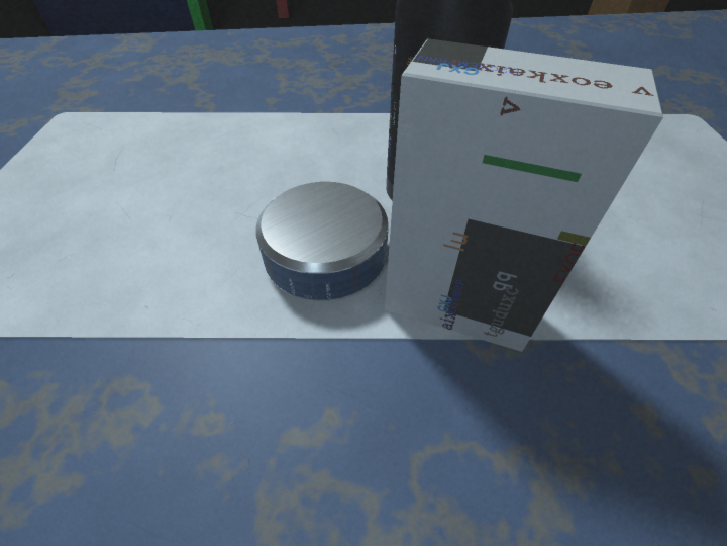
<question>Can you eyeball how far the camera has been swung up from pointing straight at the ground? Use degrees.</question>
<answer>41°.</answer>
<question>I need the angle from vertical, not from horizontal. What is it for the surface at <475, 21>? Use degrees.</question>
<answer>28°.</answer>
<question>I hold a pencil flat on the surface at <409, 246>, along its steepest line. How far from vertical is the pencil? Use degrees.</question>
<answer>0°.</answer>
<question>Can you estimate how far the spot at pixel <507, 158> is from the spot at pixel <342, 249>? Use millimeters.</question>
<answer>113 millimetres.</answer>
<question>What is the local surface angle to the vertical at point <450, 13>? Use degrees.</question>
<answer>29°.</answer>
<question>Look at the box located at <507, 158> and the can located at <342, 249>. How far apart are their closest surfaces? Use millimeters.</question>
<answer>11 millimetres.</answer>
